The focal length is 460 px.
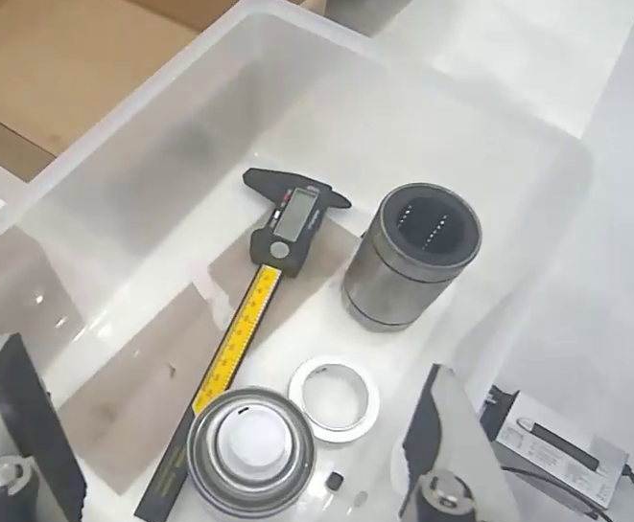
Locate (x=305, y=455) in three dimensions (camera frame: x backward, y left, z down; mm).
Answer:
(-184, 3, 80)

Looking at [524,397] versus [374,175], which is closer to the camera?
[374,175]

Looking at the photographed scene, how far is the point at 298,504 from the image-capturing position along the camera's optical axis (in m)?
0.22

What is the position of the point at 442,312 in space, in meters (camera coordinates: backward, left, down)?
(-0.299, -0.077, 0.032)

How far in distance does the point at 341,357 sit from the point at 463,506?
6.93 inches

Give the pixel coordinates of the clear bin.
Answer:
(438,83)

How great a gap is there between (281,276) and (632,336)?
121.8 centimetres

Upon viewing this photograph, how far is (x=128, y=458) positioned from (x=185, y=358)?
0.210 feet

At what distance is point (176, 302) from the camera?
10.64 inches

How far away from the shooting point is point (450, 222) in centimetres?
25.2

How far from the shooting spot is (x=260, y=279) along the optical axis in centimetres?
27.7

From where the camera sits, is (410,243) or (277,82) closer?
(410,243)

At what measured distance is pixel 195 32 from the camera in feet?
1.36

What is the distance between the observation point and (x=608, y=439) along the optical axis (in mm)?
1036

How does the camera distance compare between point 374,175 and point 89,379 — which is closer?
point 89,379

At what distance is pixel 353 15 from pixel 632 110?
1591 millimetres

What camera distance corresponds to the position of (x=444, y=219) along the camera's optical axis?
25.4cm

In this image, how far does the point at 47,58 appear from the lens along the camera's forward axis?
1.232 feet
